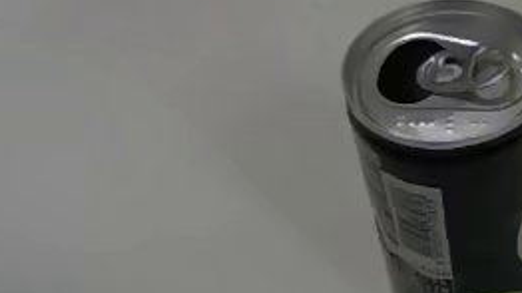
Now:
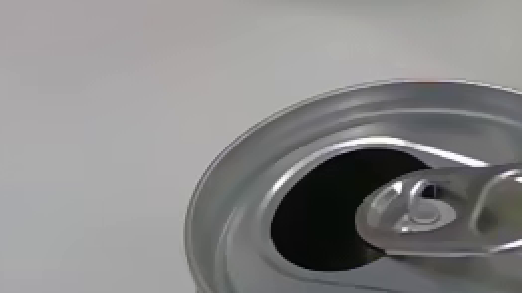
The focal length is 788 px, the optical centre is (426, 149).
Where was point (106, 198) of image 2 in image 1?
[195, 69]
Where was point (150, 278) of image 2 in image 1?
[237, 124]
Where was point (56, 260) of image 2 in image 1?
[167, 115]
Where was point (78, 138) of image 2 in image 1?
[164, 25]
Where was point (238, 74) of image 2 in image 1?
out of view
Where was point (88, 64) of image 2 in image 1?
out of view
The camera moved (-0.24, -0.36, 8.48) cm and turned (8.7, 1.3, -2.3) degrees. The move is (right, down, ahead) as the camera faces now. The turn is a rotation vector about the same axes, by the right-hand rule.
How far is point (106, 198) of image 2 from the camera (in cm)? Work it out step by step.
Match in image 1: (195, 69)
Lens distortion: small
Corrected for the turn = (195, 69) rotated by (-8.7, -1.3, 2.3) degrees = (178, 179)
Disparity in x = 178 - 106 = 72 px
Pixels from centre = 178 - 426 = -248 px
Depth = (focal length × move right - pixels from centre × move ahead) / disparity = (788 × (-0.24) - (-248) × 8.48) / 72 = (-189.12 - (-2103.04)) / 72 = 1913.92 / 72 = 26.6 cm
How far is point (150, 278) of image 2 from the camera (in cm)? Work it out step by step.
Match in image 1: (237, 124)
Lens distortion: small
Corrected for the turn = (237, 124) rotated by (-8.7, -1.3, 2.3) degrees = (216, 236)
Disparity in x = 216 - 150 = 66 px
Pixels from centre = 216 - 426 = -210 px
Depth = (focal length × move right - pixels from centre × move ahead) / disparity = (788 × (-0.24) - (-210) × 8.48) / 66 = (-189.12 - (-1780.8)) / 66 = 1591.68 / 66 = 24.1 cm
